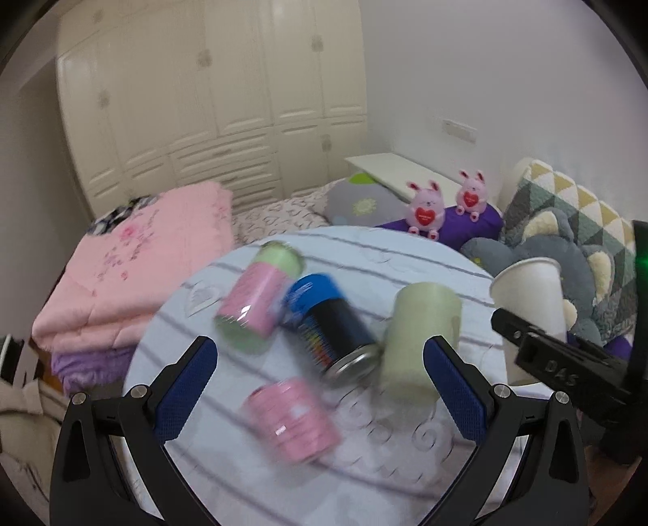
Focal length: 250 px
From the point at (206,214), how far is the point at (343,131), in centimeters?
Around 133.3 cm.
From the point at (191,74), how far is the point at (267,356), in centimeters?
Around 181.3 cm.
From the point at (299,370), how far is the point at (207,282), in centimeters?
Around 20.9 cm.
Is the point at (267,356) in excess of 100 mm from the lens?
yep
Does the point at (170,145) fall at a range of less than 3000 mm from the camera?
yep
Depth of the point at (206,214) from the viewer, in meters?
0.991 m, roughly.
